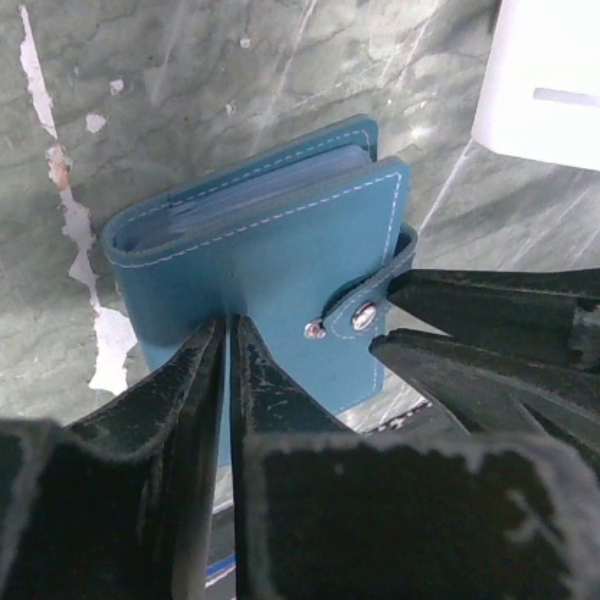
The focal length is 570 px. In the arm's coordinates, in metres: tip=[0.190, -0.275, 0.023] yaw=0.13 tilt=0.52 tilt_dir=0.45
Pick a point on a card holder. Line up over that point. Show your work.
Card holder: pixel (302, 261)
Where the gripper would land: (221, 284)
Error right in the image ≈ 0.014 m
Error up in the image ≈ 0.017 m
Image right, in the arm's axes = (cos(yaw), sin(yaw)) = (cos(0.13), sin(0.13)) = (0.992, 0.130)
Image up, in the arm's axes = (-sin(yaw), cos(yaw)) = (-0.130, 0.992)
Move = error right · image right + error up · image up = 0.014 · (0.992, 0.130) + 0.017 · (-0.130, 0.992) = (0.012, 0.019) m
Goal = tip + move = (0.190, -0.275) + (0.012, 0.019) = (0.202, -0.256) m
Length of the move = √(0.012² + 0.019²) = 0.022 m
Already lined up (within 0.02 m)? 0.022 ≥ 0.02, so no
